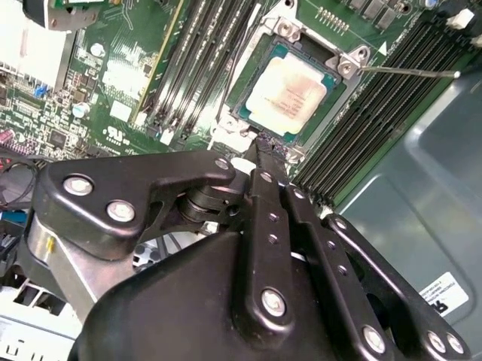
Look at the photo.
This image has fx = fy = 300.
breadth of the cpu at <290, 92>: 44 mm
